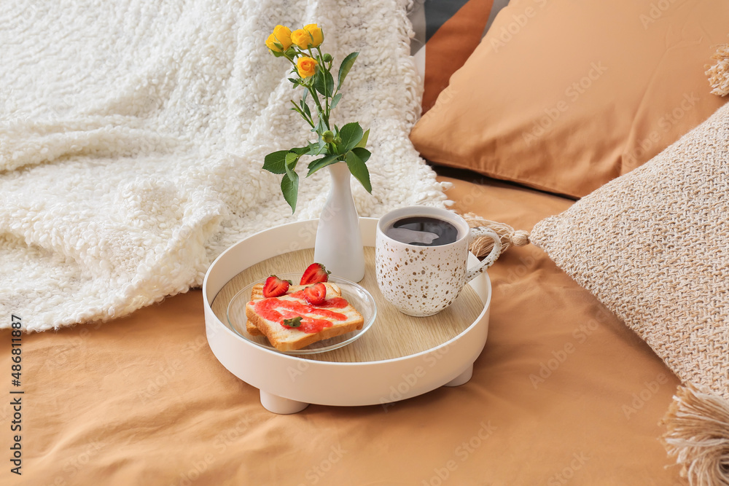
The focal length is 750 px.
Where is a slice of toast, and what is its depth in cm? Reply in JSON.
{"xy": [308, 323], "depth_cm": 73.0}
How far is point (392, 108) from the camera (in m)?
1.18
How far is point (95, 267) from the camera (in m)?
0.91
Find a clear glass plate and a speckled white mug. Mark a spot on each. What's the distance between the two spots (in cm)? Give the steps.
Clear glass plate: at (318, 346), depth ~ 73.9 cm
Speckled white mug: at (427, 264), depth ~ 74.6 cm
Gap in the image plane ~ 13.5 cm
Depth gap = 74.6 - 73.9 = 0.7 cm
Straight-line distance = sqrt(gap in the image plane**2 + depth gap**2) = sqrt(13.5**2 + 0.7**2) = 13.5 cm
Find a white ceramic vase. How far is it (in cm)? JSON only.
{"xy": [340, 229], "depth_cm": 82.6}
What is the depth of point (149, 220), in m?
0.95
